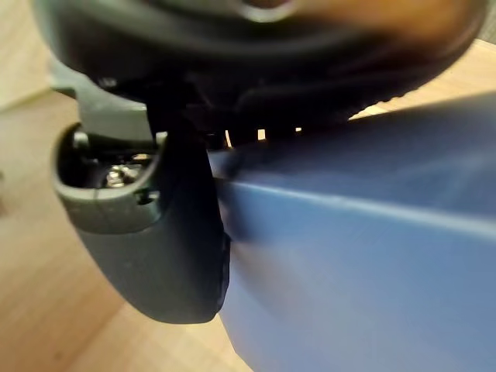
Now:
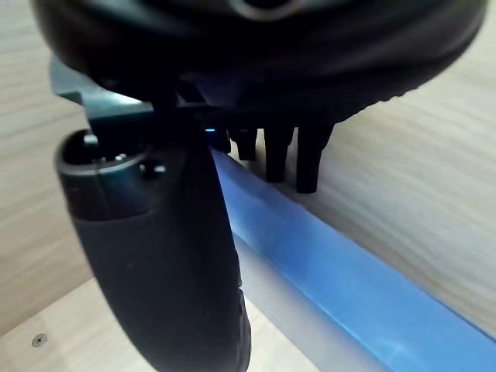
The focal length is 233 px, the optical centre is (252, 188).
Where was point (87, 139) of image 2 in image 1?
on the gripper
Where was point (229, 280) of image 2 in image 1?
on the gripper
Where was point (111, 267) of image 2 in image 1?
on the gripper
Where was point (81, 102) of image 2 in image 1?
on the gripper
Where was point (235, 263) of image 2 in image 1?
on the gripper
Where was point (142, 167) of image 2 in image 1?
on the gripper
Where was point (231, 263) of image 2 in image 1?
on the gripper
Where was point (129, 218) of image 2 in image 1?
on the gripper
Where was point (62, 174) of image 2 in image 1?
on the gripper
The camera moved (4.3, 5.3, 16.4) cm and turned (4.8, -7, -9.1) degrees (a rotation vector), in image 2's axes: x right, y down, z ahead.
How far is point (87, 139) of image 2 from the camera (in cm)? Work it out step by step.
Match in image 1: it moves with the camera, so can't triangulate
Estimated depth ≈ 5.2 cm
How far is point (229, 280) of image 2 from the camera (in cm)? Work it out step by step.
Match in image 1: it moves with the camera, so can't triangulate
Estimated depth ≈ 7.0 cm
